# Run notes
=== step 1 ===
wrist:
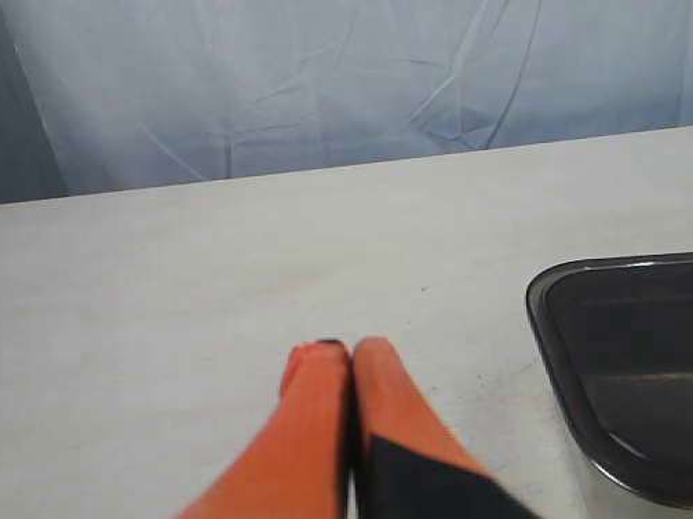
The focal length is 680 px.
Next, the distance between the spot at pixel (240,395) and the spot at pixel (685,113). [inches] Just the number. 22
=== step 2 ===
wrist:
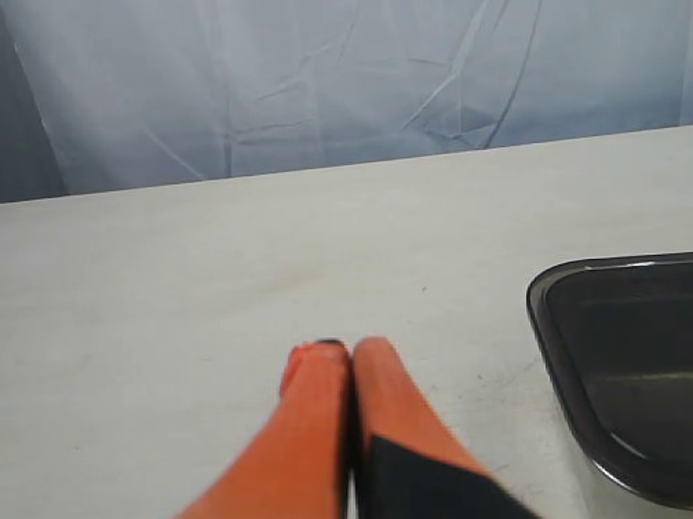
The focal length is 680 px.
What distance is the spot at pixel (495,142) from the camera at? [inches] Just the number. 28
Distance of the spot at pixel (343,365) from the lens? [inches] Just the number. 4
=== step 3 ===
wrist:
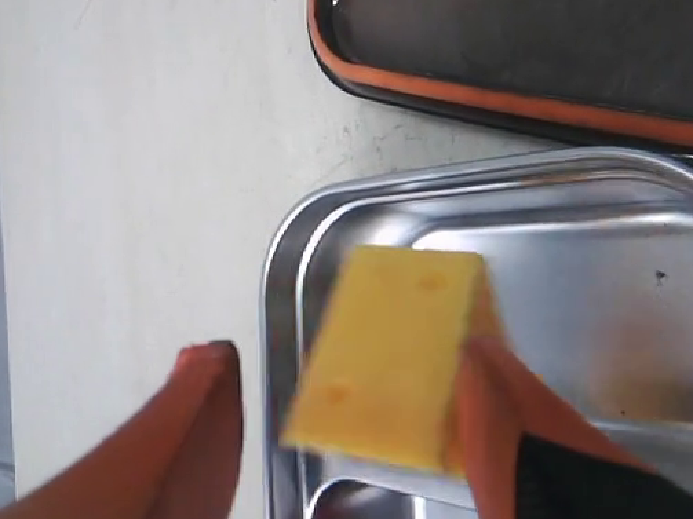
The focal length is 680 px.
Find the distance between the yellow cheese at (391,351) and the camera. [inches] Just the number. 5
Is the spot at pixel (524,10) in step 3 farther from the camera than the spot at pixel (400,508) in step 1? Yes.
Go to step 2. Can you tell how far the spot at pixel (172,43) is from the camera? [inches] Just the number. 26
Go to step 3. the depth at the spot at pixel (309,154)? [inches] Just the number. 11
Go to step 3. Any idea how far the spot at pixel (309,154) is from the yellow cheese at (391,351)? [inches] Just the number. 7
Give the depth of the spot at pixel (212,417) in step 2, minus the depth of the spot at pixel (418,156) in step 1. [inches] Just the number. -13
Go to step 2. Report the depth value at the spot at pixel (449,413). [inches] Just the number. 15
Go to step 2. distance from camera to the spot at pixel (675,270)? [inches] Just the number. 14
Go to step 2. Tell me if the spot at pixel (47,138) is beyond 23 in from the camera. Yes.
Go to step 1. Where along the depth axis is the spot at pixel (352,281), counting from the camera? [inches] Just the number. 20
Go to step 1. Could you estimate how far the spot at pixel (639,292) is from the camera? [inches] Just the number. 15
